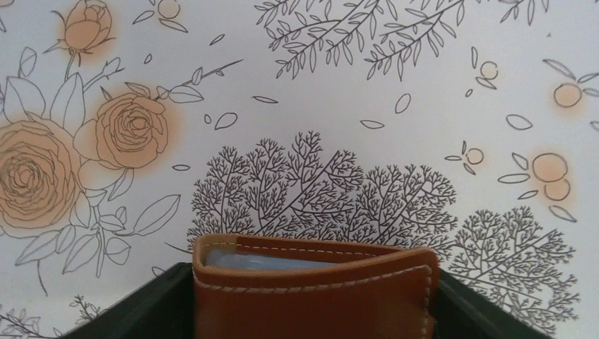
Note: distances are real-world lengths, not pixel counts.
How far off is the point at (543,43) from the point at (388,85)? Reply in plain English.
~0.052 m

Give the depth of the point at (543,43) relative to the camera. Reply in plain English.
The camera is 0.098 m from the point at (543,43).

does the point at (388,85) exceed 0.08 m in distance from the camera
yes

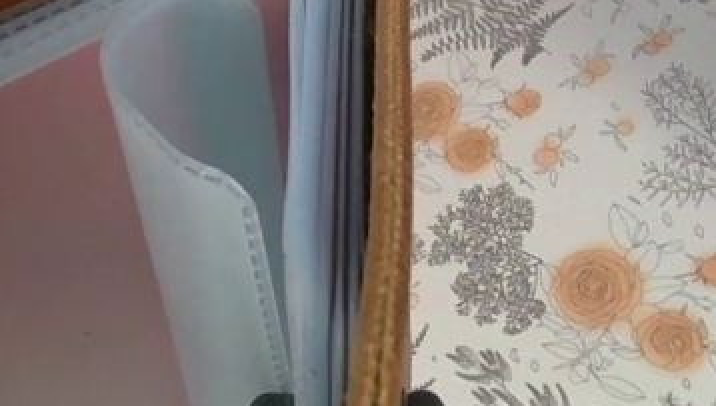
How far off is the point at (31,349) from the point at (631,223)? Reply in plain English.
~0.357 m

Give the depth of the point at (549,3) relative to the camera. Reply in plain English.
The camera is 0.501 m from the point at (549,3).

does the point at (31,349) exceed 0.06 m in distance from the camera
yes

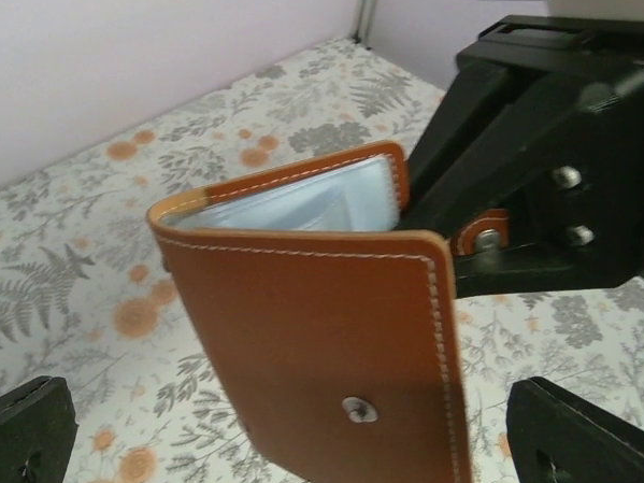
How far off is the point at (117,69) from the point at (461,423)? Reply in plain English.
~0.613 m

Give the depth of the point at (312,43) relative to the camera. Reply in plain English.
The camera is 0.862 m from the point at (312,43).

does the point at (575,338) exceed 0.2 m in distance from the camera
yes

